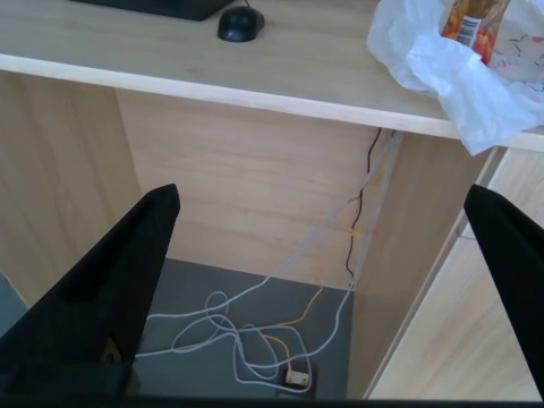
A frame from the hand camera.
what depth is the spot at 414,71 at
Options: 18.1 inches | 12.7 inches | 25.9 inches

12.7 inches

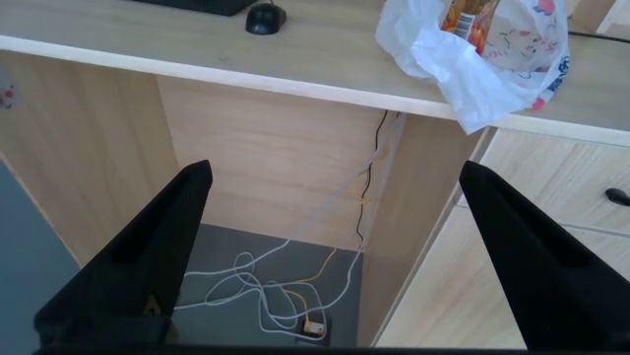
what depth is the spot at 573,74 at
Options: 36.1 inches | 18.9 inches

18.9 inches

